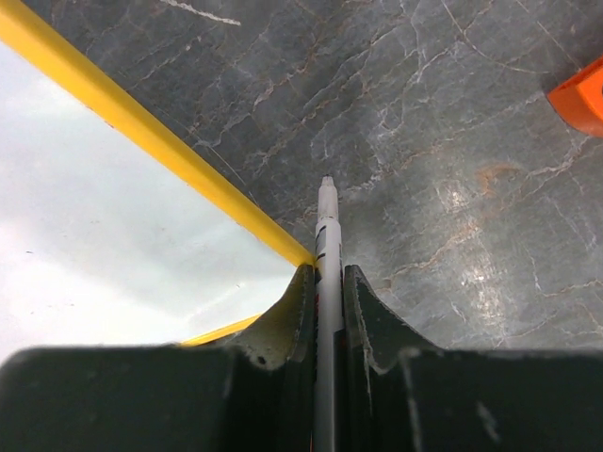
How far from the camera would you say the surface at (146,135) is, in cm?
10.6 cm
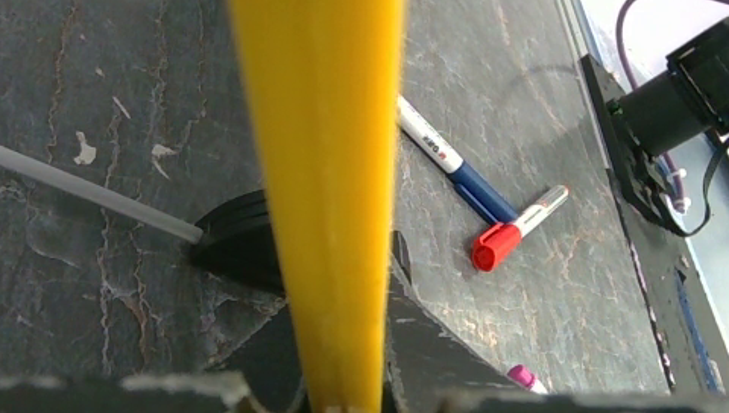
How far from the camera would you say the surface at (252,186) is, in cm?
22.1 cm
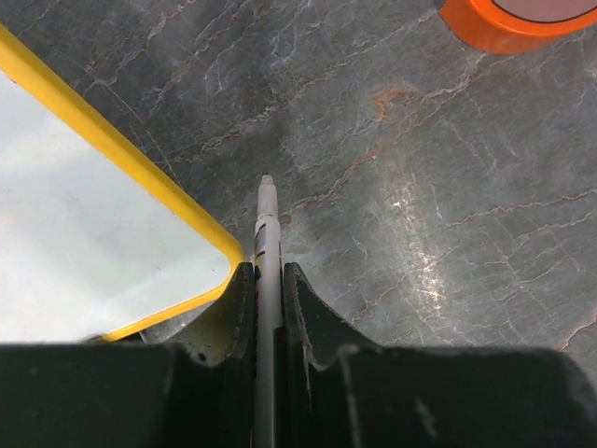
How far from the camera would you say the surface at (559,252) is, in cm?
18.3 cm
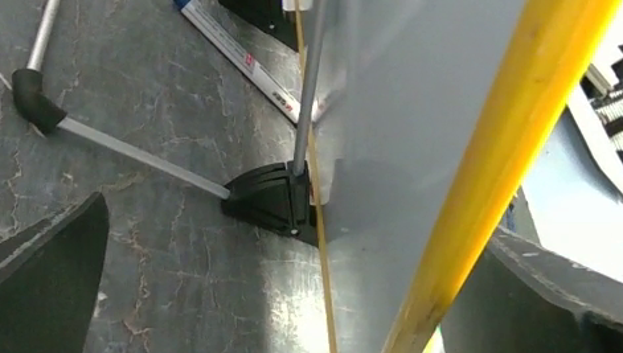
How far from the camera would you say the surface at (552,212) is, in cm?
64.4 cm
